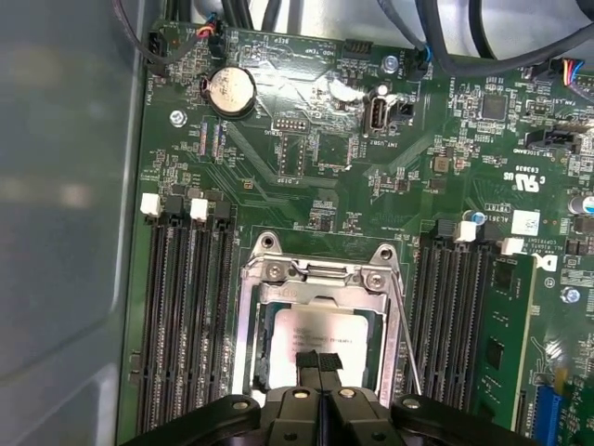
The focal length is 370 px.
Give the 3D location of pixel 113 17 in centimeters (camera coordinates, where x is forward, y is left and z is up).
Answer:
(13.9, 7.0, 8.0)

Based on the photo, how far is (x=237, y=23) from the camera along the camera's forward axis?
17.9 centimetres

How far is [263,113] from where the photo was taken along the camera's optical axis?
171mm

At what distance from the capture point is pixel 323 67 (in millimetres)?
171

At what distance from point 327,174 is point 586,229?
12.9 cm

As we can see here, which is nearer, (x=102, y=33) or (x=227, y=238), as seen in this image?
(x=102, y=33)

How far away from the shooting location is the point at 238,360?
0.174m

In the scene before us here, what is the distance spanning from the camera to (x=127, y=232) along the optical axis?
16.7 cm

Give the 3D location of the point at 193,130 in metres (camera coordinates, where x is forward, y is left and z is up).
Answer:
(0.170, 0.048, 0.045)

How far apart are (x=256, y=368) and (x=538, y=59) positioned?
193 mm

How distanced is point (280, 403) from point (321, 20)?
17.5 centimetres

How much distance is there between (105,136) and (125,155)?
20mm

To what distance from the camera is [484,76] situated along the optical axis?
0.173 meters

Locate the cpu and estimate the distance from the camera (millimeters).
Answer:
(311, 334), 168 millimeters

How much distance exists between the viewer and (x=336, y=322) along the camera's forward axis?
0.551ft

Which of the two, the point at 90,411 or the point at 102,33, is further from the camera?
the point at 90,411

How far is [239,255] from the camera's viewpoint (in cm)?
17.3

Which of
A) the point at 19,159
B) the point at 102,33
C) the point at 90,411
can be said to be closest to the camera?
the point at 19,159
